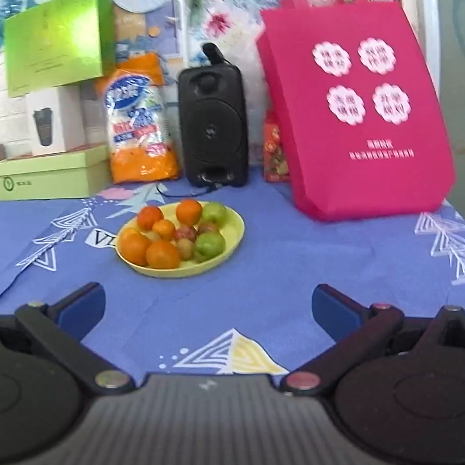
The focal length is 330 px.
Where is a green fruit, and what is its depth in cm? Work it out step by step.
Position in the image: (209, 244)
Edge pixels: (194, 246), (225, 246)
Size in pixels = 225 - 194 = 31 px
Actual size ~ 3.7 cm
Distance from the camera = focal length * actual size / size in pixels = 330 * 3.7 / 31 = 39.4 cm
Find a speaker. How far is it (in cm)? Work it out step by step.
Position in the image: (211, 94)
Edge pixels: (179, 117), (246, 113)
Size in pixels = sqrt((246 - 179)**2 + (117 - 113)**2) = 67 px
Actual size ~ 12.2 cm
Distance from the camera = focal length * actual size / size in pixels = 330 * 12.2 / 67 = 60.1 cm
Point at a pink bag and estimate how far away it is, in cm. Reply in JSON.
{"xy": [352, 92], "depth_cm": 48.8}
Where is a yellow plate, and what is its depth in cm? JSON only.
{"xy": [233, 230], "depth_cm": 45.5}
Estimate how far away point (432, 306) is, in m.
0.272
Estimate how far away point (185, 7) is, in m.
0.599
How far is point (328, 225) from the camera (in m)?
0.455
